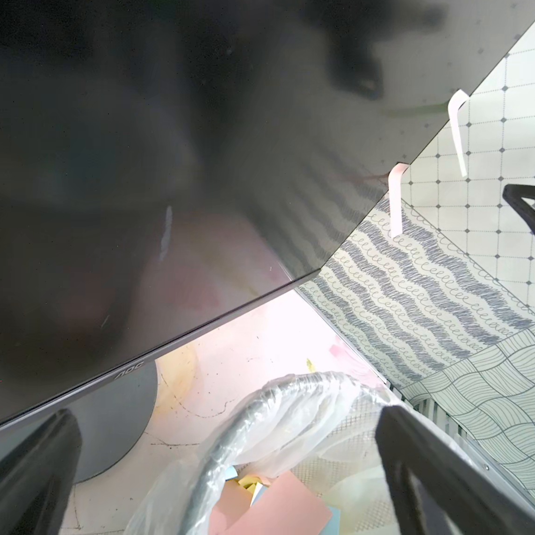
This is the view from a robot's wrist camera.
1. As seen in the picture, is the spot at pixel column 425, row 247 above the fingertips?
Yes
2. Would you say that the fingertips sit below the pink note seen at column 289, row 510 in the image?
No
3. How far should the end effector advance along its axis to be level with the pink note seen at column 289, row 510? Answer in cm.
7.6cm
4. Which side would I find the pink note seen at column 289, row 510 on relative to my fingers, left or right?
Right
